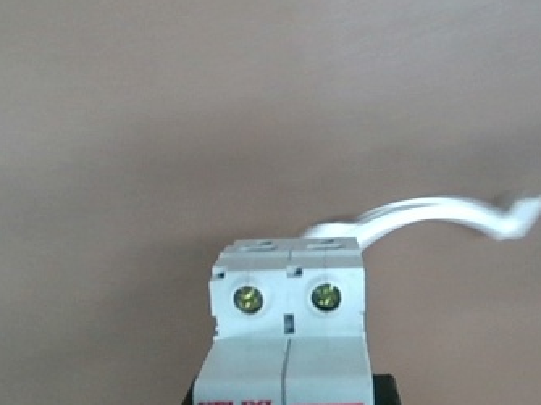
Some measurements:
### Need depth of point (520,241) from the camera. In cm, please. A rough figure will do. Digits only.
28

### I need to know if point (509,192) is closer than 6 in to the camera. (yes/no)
no

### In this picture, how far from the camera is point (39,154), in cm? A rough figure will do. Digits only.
29

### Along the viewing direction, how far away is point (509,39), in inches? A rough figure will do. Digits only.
10

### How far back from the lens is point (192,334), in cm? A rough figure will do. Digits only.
31

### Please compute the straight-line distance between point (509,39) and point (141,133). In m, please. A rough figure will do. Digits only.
0.17

